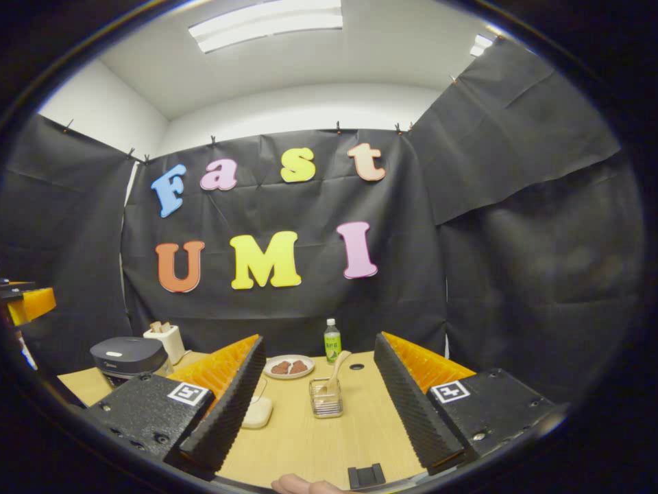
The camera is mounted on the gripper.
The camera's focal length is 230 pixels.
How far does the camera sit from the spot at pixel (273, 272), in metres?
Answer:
Estimated at 0.999 m.
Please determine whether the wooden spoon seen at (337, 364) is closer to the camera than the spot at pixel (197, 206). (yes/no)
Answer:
yes
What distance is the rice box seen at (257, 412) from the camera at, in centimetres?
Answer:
It's 35.6 cm away.
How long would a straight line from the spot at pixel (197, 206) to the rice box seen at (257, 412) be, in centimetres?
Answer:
Estimated: 109.5 cm.
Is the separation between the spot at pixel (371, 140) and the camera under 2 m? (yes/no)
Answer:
yes
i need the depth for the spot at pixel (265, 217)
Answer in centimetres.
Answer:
It's about 104.6 cm away.
